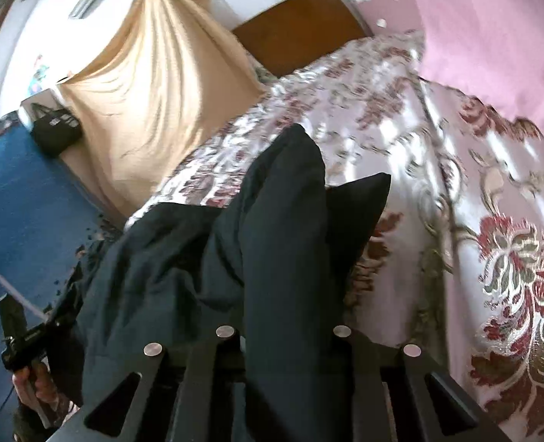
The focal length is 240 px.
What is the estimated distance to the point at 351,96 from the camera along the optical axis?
506 mm

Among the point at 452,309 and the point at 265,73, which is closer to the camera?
the point at 452,309

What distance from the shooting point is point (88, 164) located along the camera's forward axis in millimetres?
1171

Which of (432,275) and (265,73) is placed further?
(265,73)

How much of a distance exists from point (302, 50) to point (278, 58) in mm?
154

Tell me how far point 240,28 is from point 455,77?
4.482ft

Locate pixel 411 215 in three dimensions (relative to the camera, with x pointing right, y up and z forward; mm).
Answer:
(139, 6, 207)

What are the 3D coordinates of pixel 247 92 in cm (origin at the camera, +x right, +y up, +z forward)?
(-15.1, 78.4, 129.1)

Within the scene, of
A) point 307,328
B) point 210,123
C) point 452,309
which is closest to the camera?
point 307,328

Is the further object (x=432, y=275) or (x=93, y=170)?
(x=93, y=170)

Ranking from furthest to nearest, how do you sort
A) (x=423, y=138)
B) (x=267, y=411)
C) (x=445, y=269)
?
(x=423, y=138) > (x=445, y=269) > (x=267, y=411)

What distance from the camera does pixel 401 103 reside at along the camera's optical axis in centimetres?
31.4

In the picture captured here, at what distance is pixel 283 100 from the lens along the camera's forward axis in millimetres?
960

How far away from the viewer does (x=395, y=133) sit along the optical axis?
0.293 metres

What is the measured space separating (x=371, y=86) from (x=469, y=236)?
50.3cm

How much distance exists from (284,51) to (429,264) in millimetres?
1474

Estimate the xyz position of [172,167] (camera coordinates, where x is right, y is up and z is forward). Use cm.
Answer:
(-49.1, 26.4, 107.9)

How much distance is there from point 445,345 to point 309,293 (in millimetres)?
118

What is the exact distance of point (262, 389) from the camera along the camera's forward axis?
0.202 ft

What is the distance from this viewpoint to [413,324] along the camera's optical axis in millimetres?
141

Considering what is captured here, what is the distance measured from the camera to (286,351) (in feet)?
0.233

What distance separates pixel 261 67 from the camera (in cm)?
122.7

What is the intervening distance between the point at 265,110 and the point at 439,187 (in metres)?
0.955
